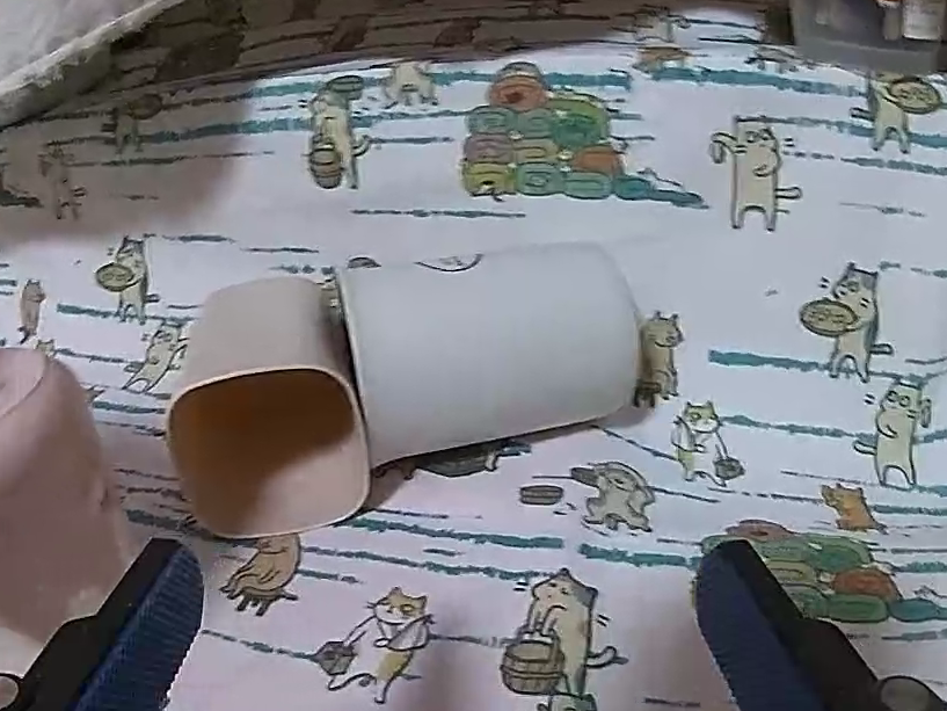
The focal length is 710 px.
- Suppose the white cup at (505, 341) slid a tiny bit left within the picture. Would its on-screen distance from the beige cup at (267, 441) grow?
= no
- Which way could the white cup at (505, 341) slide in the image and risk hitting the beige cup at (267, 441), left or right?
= left
